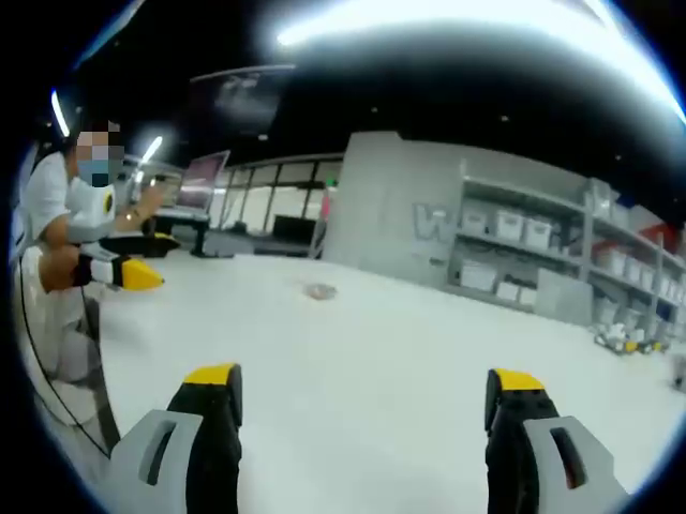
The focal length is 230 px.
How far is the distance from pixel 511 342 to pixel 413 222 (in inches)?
98.79

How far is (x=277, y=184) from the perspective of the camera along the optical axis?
14.248 feet

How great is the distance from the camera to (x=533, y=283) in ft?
6.333

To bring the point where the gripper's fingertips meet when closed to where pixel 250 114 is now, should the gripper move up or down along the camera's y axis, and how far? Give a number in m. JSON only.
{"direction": "up", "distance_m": 0.607}

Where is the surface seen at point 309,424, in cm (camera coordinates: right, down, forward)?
(-3.8, 12.9, 14.6)

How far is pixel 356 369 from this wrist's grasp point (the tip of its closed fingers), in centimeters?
14.7

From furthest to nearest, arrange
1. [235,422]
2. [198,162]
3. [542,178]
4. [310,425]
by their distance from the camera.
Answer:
[542,178] → [198,162] → [310,425] → [235,422]

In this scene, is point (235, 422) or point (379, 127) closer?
point (235, 422)

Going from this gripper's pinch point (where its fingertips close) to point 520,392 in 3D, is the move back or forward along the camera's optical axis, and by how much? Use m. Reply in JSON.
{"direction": "back", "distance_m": 0.065}

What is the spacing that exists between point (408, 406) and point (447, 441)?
60 millimetres

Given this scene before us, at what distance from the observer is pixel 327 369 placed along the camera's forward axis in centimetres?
24.2

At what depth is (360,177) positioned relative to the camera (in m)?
3.166

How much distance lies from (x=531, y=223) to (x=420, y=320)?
6.618ft

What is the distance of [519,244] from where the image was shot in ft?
5.583

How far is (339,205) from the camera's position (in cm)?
330.0

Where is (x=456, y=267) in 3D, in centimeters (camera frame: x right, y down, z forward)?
(110.1, 3.5, 234.0)

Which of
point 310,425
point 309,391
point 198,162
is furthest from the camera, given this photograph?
point 198,162

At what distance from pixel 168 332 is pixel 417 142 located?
11.002 ft

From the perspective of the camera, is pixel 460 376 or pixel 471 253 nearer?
pixel 460 376

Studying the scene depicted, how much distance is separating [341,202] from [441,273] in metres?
1.747

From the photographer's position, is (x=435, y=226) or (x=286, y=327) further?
(x=435, y=226)

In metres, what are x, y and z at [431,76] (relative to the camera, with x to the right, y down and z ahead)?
(0.862, -2.162, 1.831)

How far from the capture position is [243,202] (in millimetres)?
4659

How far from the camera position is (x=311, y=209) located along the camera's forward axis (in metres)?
3.970

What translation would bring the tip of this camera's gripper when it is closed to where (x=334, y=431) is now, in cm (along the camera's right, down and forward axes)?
(-2.8, 7.8, 1.7)

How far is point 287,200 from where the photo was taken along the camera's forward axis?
166.11 inches

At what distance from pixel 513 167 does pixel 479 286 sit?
1716mm
